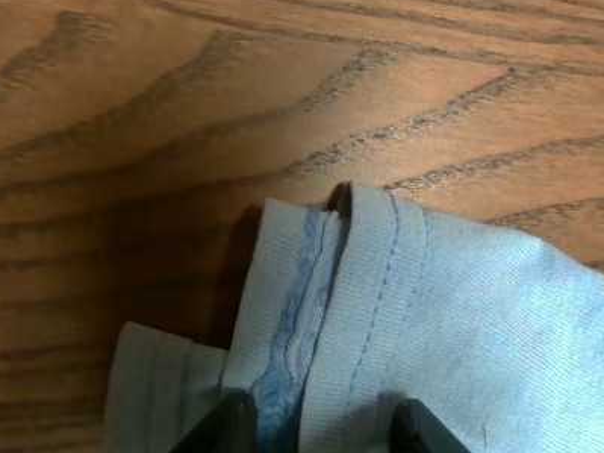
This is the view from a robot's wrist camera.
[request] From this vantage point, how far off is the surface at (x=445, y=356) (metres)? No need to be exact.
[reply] I'd estimate 0.10 metres.
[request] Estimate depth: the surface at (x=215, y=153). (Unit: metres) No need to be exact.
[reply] Approximately 0.10 metres.
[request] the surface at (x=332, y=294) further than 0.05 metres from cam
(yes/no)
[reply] yes
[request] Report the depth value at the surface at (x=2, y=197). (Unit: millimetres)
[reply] Close to 101 millimetres.
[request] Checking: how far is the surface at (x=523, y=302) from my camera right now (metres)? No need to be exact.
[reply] About 0.10 metres.
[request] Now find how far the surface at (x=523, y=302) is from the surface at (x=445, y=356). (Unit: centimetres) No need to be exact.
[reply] Around 2 centimetres, point to point.
